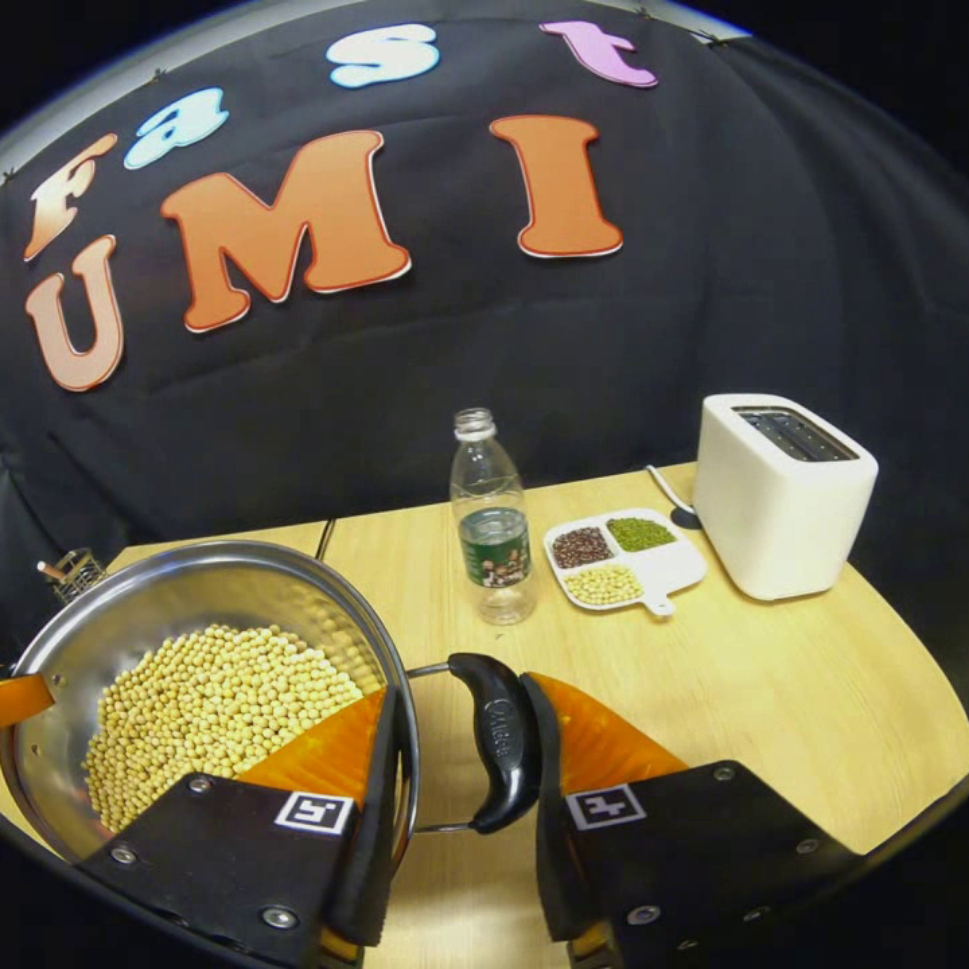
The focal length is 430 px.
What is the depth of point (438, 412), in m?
0.689
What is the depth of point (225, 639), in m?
0.238
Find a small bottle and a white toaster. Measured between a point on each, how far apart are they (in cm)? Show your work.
Small bottle: pixel (489, 513), depth ~ 36.0 cm
White toaster: pixel (782, 469), depth ~ 28.3 cm
Gap in the image plane ~ 25.0 cm
Depth gap = 36.0 - 28.3 = 7.7 cm
Total distance = sqrt(gap in the image plane**2 + depth gap**2) = sqrt(25.0**2 + 7.7**2) = 26.2 cm
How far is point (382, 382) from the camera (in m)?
0.657
